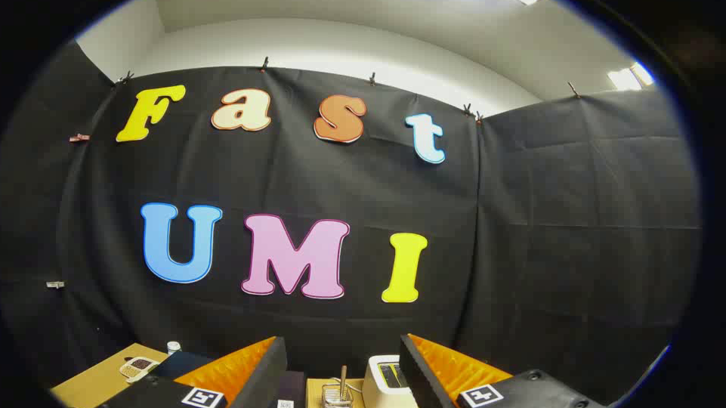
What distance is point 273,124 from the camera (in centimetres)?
85.6

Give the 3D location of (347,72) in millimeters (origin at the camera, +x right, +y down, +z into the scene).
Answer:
(-60, -750, 1064)

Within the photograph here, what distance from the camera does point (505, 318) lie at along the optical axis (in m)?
0.75

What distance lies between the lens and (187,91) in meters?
0.76

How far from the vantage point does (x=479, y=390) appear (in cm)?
5.7

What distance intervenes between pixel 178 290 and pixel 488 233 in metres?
1.26

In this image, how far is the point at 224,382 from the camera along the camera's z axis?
66mm

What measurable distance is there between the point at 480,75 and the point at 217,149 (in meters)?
1.83

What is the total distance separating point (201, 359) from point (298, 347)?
403 mm

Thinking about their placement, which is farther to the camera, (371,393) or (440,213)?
(440,213)

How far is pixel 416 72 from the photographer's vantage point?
48.81 inches

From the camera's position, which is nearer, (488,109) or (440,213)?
(440,213)

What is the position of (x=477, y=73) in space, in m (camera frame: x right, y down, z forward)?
(0.867, -1.163, 1.477)

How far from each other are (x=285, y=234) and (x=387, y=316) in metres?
0.51

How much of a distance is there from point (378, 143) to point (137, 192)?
99.1 centimetres

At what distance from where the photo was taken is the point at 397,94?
42.96 inches

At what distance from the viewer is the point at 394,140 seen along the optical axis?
101.6 cm

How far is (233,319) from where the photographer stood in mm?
682

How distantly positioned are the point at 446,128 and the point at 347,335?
3.792 feet

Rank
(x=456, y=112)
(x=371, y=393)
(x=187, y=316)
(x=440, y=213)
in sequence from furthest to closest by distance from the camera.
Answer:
1. (x=456, y=112)
2. (x=440, y=213)
3. (x=187, y=316)
4. (x=371, y=393)

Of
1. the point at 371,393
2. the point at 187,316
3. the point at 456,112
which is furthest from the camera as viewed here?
the point at 456,112

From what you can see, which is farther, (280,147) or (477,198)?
(477,198)

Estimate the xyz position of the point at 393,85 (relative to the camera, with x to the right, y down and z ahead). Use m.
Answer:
(0.167, -0.712, 1.141)
